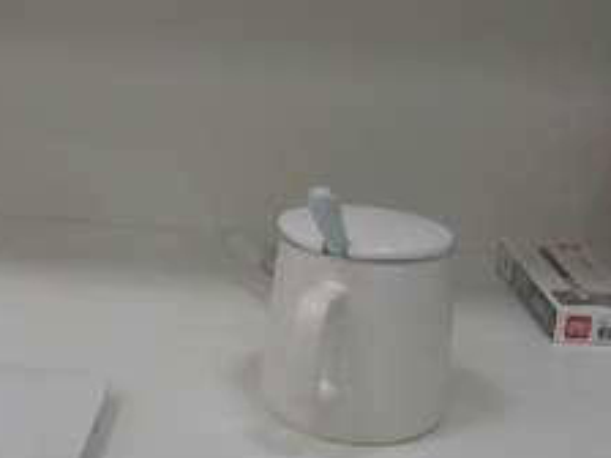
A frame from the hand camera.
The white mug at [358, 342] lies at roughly 488 millimeters from the camera.
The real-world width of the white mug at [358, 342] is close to 84 millimeters.
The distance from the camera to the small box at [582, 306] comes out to 637 millimeters.
